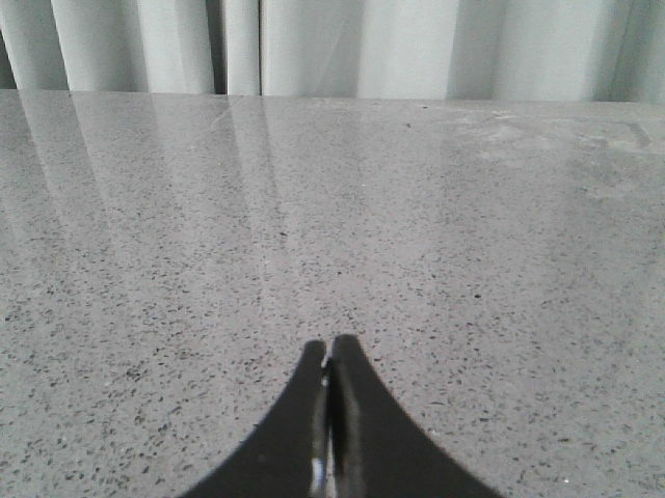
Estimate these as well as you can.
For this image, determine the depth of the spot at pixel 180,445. 188 mm.
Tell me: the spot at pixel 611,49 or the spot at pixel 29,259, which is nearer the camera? The spot at pixel 29,259.
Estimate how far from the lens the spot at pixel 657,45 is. 599 mm.
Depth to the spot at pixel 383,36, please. 607 mm.
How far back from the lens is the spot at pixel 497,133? 512 mm.
